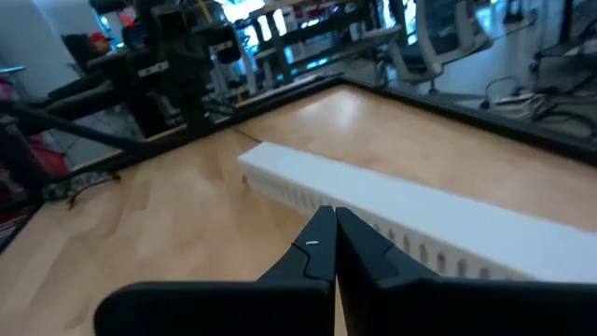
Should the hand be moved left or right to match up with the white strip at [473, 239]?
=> right
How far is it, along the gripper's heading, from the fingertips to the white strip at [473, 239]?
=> 0.073 m
